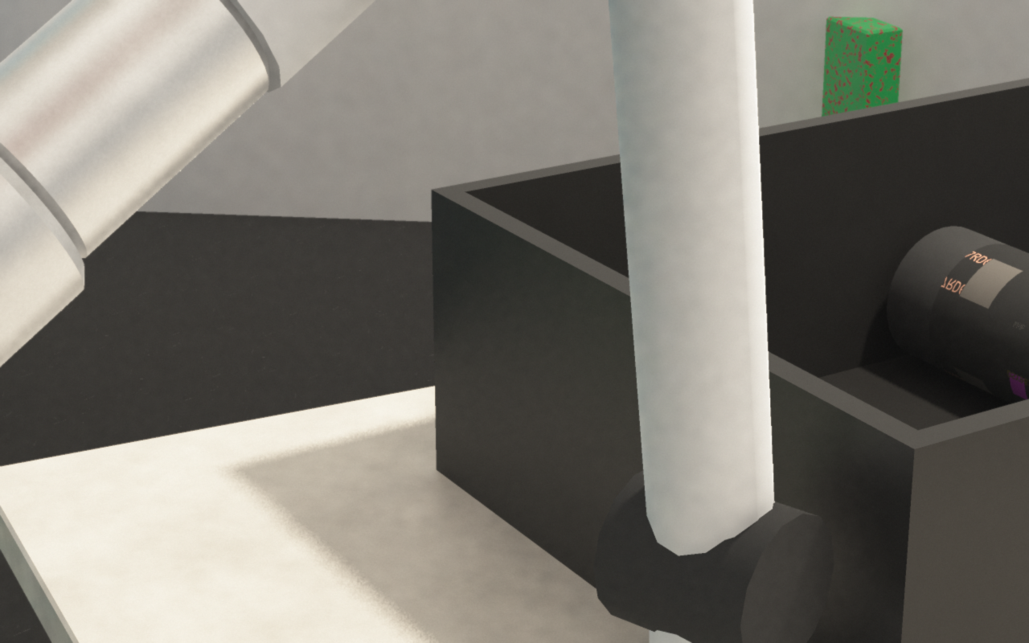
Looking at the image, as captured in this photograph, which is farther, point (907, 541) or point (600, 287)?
point (600, 287)

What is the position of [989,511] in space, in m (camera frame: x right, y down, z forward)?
(0.199, 0.080, 0.920)

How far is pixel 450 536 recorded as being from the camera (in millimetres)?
1186

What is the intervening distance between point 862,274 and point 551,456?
320 millimetres

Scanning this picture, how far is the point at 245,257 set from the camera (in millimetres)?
3650

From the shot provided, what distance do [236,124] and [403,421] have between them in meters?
2.535

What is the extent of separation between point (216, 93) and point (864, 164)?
850 mm

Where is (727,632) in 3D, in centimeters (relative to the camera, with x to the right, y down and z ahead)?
(8.6, 12.6, 88.5)

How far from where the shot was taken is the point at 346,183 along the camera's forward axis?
12.508ft

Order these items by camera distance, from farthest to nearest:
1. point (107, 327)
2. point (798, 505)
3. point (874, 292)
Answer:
point (107, 327) > point (874, 292) > point (798, 505)

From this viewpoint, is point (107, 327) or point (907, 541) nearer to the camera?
point (907, 541)

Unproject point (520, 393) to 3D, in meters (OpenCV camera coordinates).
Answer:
(0.003, 0.038, 1.160)

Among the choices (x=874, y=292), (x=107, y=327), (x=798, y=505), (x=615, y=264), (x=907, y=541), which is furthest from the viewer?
(x=107, y=327)

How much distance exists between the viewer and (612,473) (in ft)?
3.590

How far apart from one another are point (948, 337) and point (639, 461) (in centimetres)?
33.8

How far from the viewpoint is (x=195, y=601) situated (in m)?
1.119

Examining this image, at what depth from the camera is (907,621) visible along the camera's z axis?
914 millimetres

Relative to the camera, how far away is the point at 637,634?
1.086m

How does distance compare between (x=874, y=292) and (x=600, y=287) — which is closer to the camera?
(x=600, y=287)

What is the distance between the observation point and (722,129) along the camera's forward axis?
808 millimetres

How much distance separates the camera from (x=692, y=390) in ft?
2.808

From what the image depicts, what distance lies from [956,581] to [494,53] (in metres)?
2.838

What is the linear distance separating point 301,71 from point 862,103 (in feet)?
3.120
